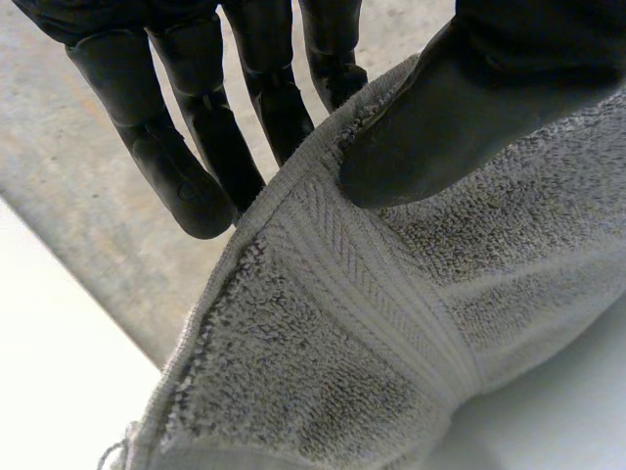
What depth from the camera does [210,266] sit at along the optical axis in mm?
726

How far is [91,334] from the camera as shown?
2.299 feet

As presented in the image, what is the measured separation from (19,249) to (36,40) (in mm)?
358

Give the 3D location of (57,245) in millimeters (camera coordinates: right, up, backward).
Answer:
(-462, -13, -685)

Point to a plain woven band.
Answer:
[372,284]

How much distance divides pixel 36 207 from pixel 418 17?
0.79 m

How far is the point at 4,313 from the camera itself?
0.67 meters

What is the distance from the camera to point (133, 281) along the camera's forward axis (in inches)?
27.86

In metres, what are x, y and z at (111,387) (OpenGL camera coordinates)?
(-0.380, -0.279, -0.713)

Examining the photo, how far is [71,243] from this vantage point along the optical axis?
688 millimetres

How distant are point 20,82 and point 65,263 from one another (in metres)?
0.32

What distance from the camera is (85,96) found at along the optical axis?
667 millimetres

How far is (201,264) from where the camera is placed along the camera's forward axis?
0.72 meters

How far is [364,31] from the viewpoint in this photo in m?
0.72

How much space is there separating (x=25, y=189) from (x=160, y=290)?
290 mm
